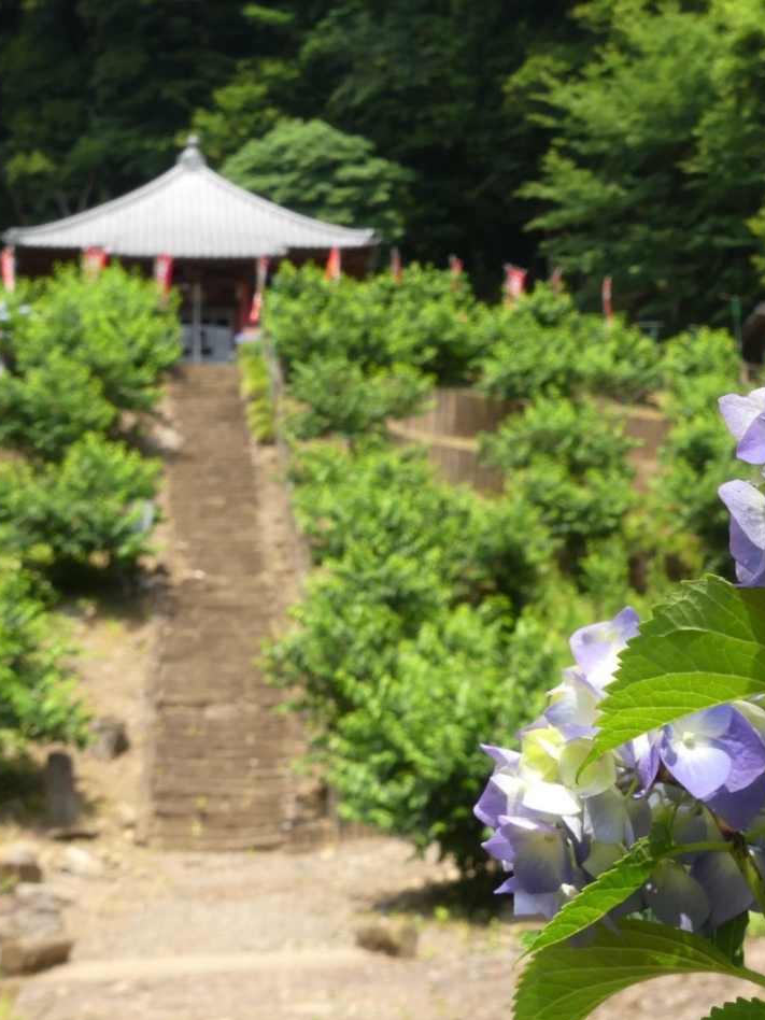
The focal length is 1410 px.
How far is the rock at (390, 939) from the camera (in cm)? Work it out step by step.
Endpoints: (355, 934), (418, 940)
Actual span ≈ 30.7 cm
Apparent span = √((418 − 355)² + (940 − 934)²) = 63 px
Depth = focal length × actual span / apparent span = 1410 × 30.7 / 63 = 687.1 cm
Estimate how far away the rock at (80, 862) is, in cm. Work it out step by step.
Endpoints: (61, 852), (102, 874)
Actual span ≈ 29.8 cm
Apparent span = √((102 − 61)² + (874 − 852)²) = 47 px
Depth = focal length × actual span / apparent span = 1410 × 29.8 / 47 = 894.0 cm
